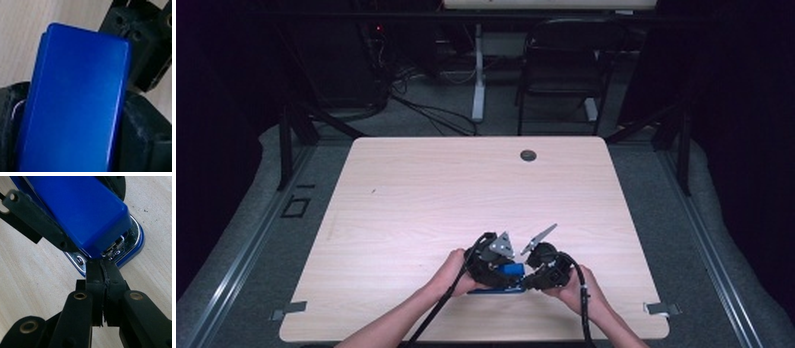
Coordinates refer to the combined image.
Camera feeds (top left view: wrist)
### How far are the blue stapler at (73, 123) and the spot at pixel (166, 141) from each other? Reply in plain English.
Around 0.020 m, point to point.

### Please tell me the depth of the blue stapler at (73, 123) as seen from the camera. Reply in plain English.
The camera is 0.075 m from the blue stapler at (73, 123).

### Tell me the distance from the camera to the spot at pixel (82, 127). Reply in plain English.
0.075 m.

